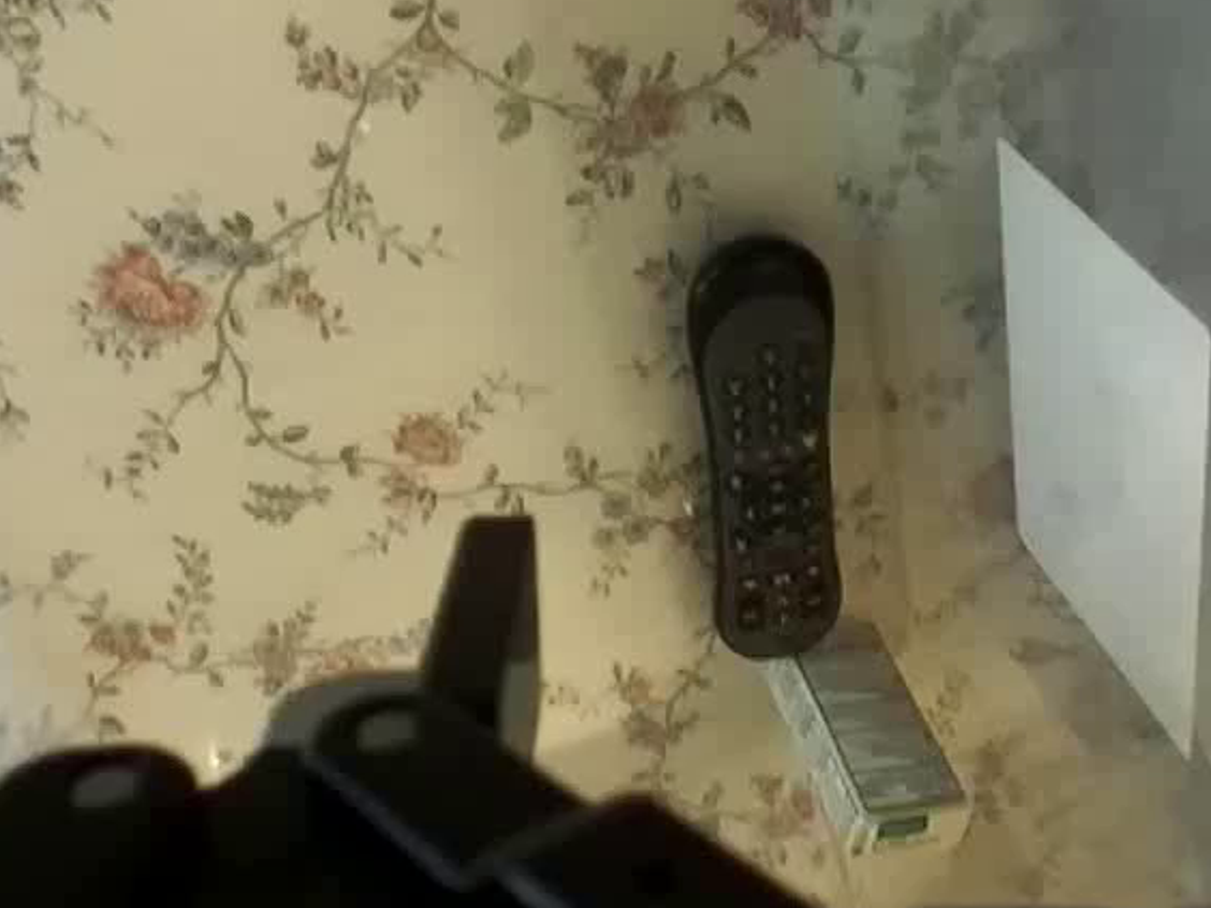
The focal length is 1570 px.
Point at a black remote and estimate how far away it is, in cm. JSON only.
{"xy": [756, 303], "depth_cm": 52.7}
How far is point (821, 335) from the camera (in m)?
0.539
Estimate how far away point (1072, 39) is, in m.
0.522
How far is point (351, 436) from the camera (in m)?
0.558
